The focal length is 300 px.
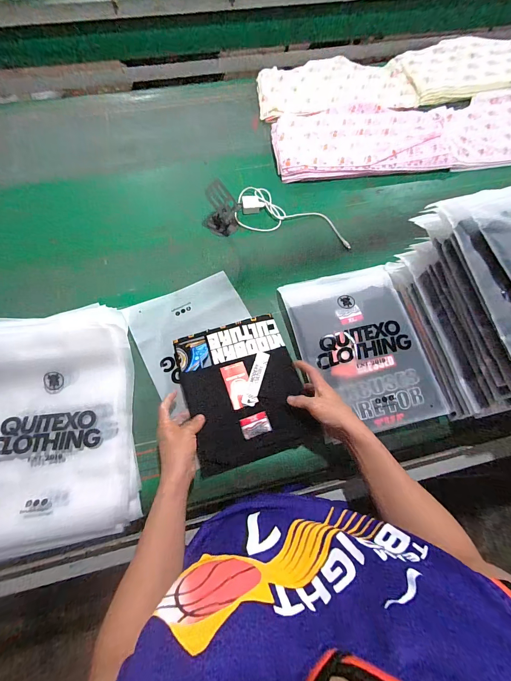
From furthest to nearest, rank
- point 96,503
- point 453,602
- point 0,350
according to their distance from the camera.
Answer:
point 0,350
point 96,503
point 453,602

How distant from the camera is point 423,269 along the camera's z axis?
0.598 meters

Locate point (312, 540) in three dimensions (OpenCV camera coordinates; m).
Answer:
(0.064, 0.225, 0.334)

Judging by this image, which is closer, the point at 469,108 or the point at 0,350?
the point at 0,350

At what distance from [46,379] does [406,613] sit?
641 millimetres

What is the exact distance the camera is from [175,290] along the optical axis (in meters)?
0.695

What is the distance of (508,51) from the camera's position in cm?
104.3

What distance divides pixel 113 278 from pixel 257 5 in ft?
5.327

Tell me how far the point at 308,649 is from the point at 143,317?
1.908ft

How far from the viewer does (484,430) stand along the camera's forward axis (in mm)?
585

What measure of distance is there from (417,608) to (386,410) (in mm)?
371

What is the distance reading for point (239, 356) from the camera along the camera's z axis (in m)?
0.618

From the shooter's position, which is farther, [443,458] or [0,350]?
[443,458]

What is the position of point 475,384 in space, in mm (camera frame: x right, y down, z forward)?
(395, 78, 532)

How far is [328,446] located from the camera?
1.862 ft

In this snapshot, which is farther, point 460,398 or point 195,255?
point 195,255

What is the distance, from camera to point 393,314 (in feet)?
2.018

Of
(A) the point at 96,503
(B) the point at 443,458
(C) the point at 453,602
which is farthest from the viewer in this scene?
(B) the point at 443,458

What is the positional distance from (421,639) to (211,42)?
81.78 inches

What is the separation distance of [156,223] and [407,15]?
1.791 meters

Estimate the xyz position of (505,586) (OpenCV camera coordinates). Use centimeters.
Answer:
(19.3, 19.0, 23.0)

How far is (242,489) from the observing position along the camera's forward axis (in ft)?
1.839

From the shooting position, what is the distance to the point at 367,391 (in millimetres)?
568
